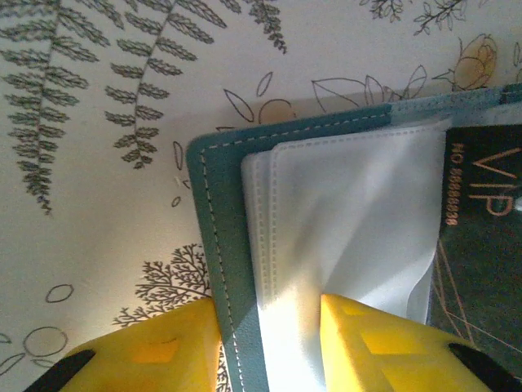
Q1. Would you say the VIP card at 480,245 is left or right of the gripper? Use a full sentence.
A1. Horizontally, the VIP card at 480,245 is offset from the gripper to the right.

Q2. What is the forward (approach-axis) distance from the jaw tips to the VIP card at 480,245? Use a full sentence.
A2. Counting only the direction the gripper points, the VIP card at 480,245 is ahead of the jaw tips by 7 millimetres.

